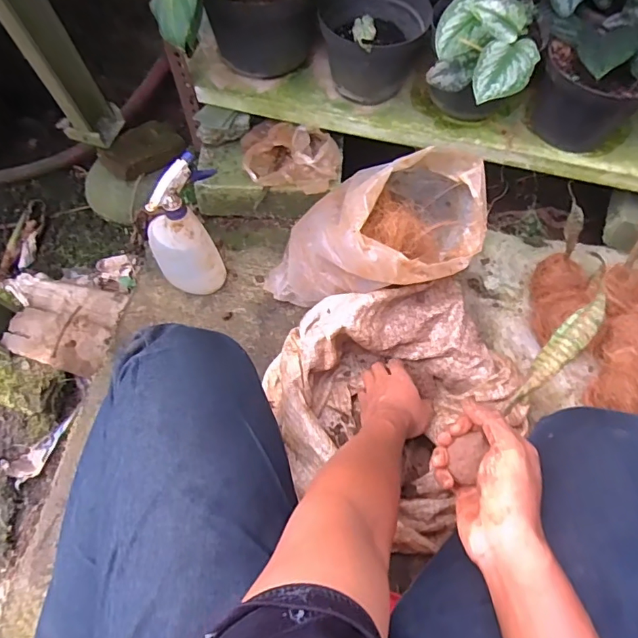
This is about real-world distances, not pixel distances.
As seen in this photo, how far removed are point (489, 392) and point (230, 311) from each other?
43.8 cm

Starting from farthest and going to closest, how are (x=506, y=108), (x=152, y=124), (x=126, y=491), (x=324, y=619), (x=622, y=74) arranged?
(x=152, y=124) → (x=506, y=108) → (x=622, y=74) → (x=126, y=491) → (x=324, y=619)

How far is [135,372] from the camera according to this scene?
1.583 ft

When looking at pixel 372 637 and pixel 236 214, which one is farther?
pixel 236 214

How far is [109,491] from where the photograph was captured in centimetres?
43.6

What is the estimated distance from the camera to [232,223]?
898 millimetres

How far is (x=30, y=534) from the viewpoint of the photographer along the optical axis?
0.715 meters

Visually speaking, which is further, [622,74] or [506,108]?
[506,108]

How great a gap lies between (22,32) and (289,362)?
0.629 metres

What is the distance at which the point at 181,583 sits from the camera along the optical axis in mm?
364

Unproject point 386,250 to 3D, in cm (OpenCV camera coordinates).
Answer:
(8.6, -8.7, 60.5)

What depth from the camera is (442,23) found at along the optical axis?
0.628 m

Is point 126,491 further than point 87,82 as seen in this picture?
No

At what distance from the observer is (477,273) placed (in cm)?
86.1

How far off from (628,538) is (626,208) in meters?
0.636

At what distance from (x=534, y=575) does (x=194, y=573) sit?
253 millimetres

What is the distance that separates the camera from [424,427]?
60.3cm

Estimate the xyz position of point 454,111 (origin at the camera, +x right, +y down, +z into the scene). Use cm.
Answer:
(23.0, -35.4, 81.2)

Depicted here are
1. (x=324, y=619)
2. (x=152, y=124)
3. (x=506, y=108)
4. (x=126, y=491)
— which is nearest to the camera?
(x=324, y=619)

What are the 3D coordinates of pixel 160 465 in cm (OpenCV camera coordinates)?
(-13.8, 12.7, 41.4)

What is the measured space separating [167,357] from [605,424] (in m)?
0.462

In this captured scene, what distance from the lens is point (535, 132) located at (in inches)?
30.98
